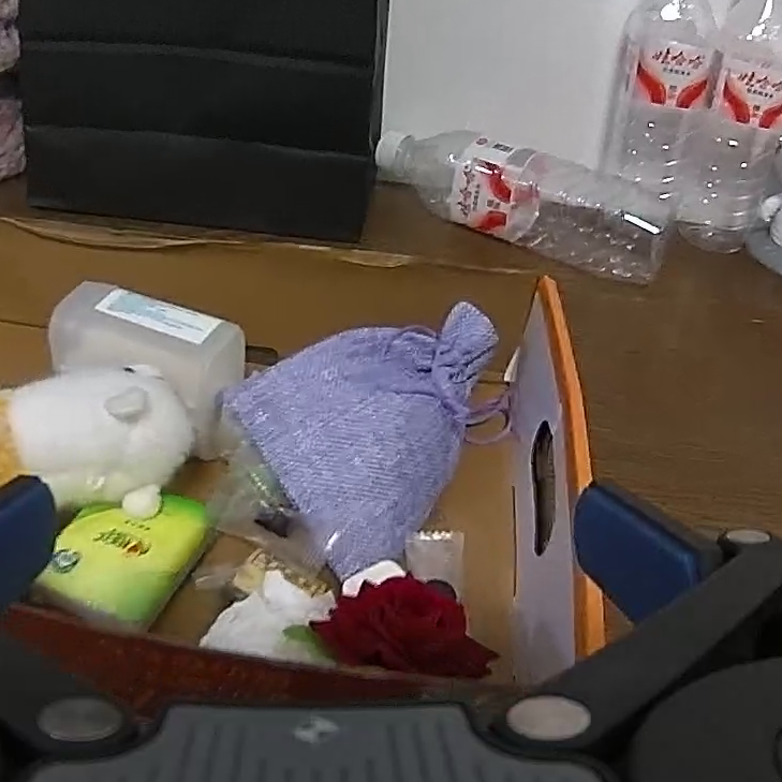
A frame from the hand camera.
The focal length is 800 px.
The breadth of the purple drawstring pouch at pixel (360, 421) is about 8.0 cm.
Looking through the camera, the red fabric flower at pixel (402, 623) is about 24.6 cm away.
